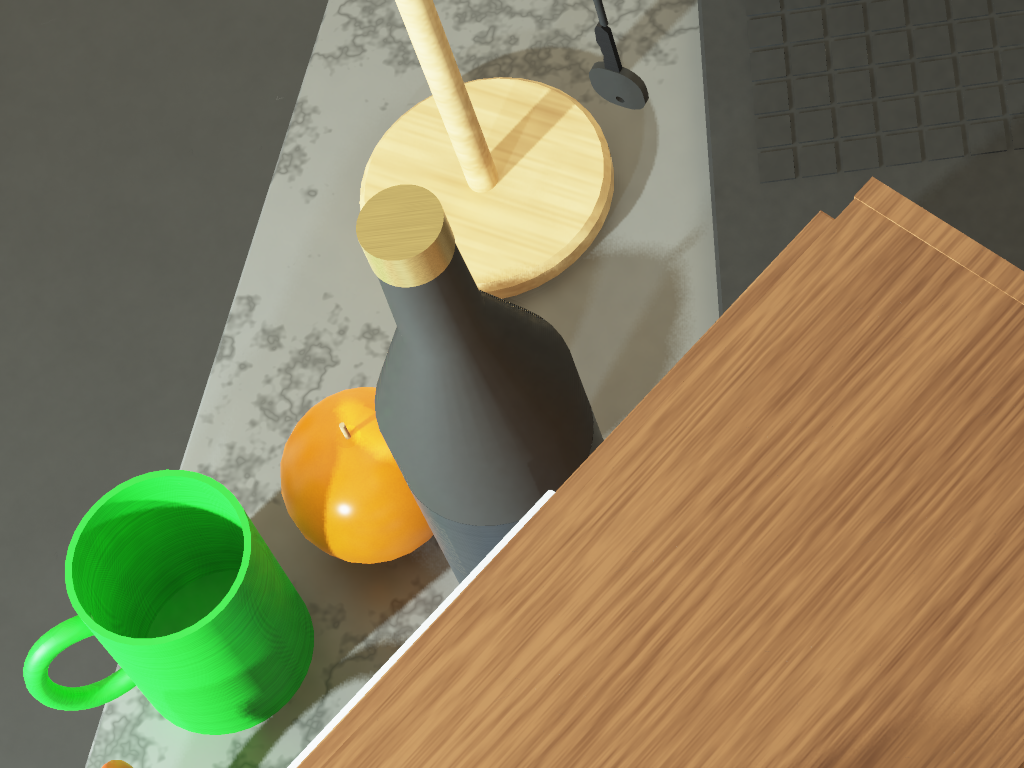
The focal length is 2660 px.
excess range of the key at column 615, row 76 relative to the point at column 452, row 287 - 0.191 m
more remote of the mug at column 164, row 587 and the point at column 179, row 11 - The point at column 179, row 11
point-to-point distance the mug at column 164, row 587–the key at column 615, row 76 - 0.299 m
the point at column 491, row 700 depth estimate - 0.781 m
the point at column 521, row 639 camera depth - 0.789 m
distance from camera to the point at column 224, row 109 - 2.177 m
